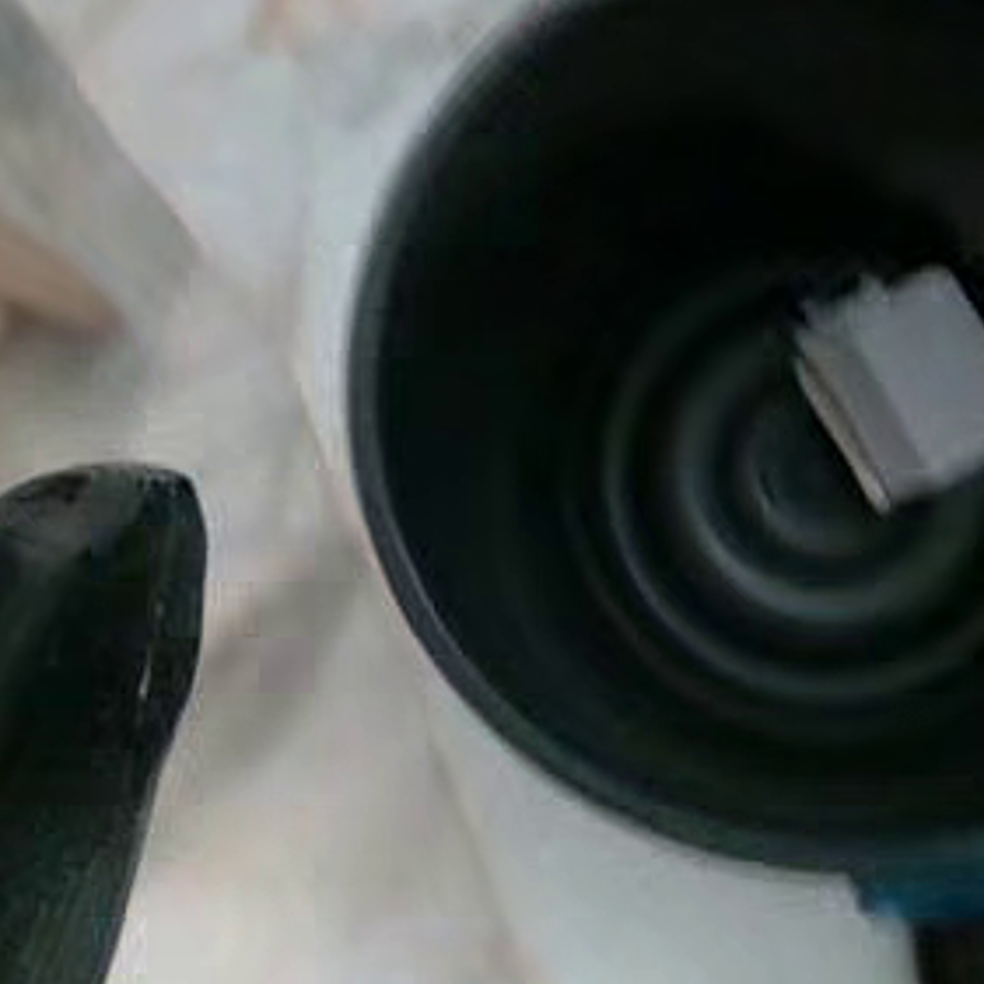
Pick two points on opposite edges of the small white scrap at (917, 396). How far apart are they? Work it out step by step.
Actual span ≈ 9.9 cm
Endpoints: (862, 285), (958, 476)
Span in the image = √((958 − 862)² + (476 − 285)²) = 214 px
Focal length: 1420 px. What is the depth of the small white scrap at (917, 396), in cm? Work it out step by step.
Distance from the camera = focal length × actual span / span in the image = 1420 × 9.9 / 214 = 65.7 cm
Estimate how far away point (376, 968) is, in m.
0.695
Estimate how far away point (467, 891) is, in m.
0.694
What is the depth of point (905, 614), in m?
0.662
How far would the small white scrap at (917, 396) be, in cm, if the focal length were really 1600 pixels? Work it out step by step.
Distance from the camera = focal length × actual span / span in the image = 1600 × 9.9 / 214 = 74.0 cm
